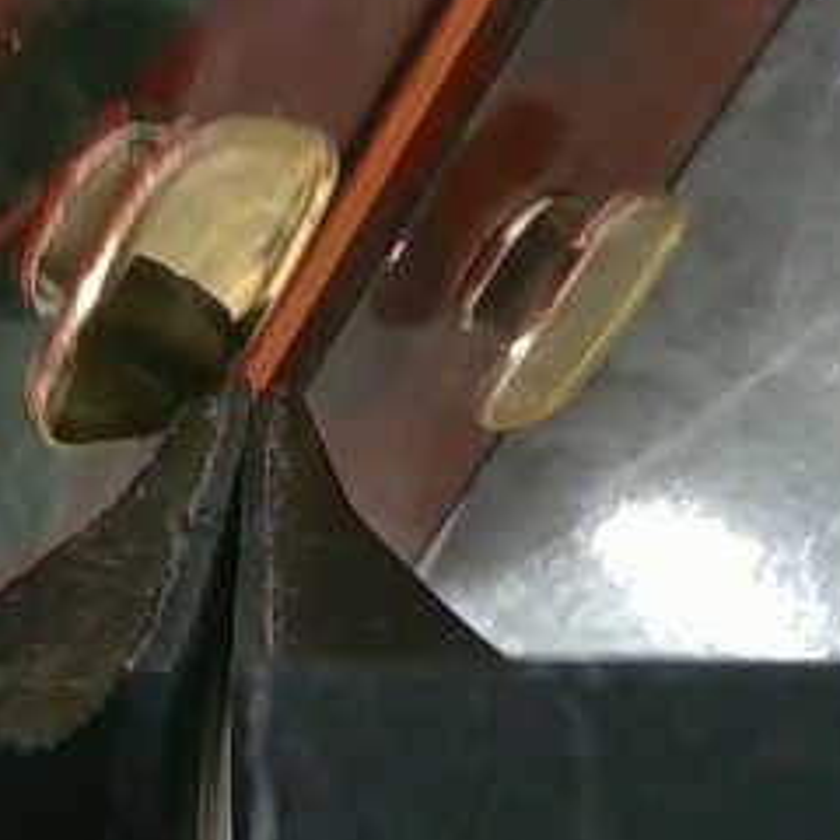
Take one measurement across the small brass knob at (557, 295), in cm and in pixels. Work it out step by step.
Actual span: about 2.1 cm
Endpoints: (487, 246), (615, 337)
Span in the image = sqrt((615 - 487)^2 + (337 - 246)^2) = 157 px
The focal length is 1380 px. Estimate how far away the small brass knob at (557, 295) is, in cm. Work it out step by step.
Depth = focal length * actual span / span in the image = 1380 * 2.1 / 157 = 18.5 cm
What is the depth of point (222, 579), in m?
0.094
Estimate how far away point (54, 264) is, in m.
0.130
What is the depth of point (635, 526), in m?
0.227
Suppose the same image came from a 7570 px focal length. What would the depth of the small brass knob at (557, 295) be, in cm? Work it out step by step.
Depth = focal length * actual span / span in the image = 7570 * 2.1 / 157 = 101.3 cm
